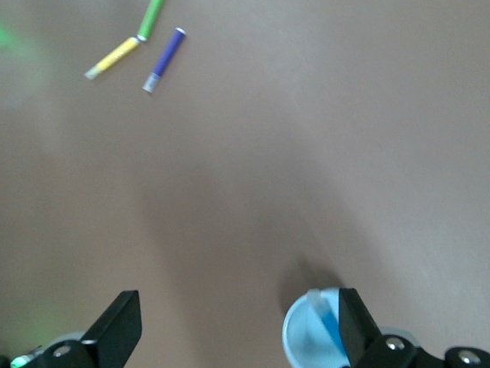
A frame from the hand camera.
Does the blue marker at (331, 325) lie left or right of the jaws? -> Right.
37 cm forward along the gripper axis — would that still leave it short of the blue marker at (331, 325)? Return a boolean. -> False
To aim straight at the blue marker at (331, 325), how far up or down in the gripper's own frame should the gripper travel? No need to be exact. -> Down by 13 cm.
